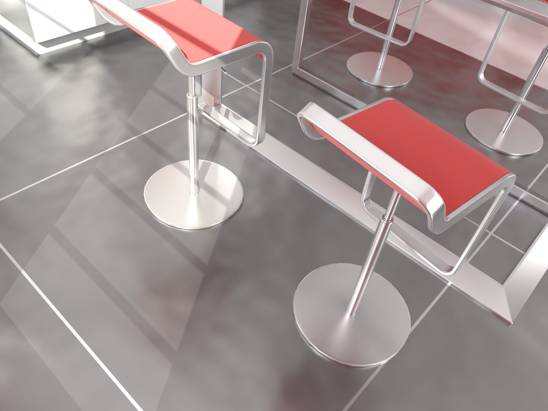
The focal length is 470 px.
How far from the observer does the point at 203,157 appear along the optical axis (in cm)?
222

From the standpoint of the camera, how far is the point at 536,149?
2.52 m

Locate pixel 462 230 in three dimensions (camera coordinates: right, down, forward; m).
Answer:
(0.81, 0.11, 2.04)

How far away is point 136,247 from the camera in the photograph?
181 centimetres

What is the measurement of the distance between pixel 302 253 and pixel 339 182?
1.38 ft

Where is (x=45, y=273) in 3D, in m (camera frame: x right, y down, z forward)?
(-0.81, 0.24, 1.68)

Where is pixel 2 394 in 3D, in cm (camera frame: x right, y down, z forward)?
(-79, 55, 138)

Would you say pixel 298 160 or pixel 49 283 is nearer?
pixel 49 283

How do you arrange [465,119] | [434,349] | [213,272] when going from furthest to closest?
[465,119] → [213,272] → [434,349]

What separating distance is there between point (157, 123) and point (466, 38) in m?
2.40

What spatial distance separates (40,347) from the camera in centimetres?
149

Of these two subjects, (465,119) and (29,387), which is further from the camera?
(465,119)

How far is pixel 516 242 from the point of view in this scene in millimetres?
2026

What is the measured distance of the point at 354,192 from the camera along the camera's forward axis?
6.81 feet

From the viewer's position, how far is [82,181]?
203 cm

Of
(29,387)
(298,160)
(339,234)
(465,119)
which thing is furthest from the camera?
(465,119)

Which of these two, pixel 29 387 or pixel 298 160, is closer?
pixel 29 387

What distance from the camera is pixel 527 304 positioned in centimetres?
180

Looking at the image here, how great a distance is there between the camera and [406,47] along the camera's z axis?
3.24 m

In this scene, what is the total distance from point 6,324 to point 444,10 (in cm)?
370

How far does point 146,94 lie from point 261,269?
4.22ft

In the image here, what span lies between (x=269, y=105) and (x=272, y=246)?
3.25 ft

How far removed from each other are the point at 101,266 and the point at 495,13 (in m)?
3.67
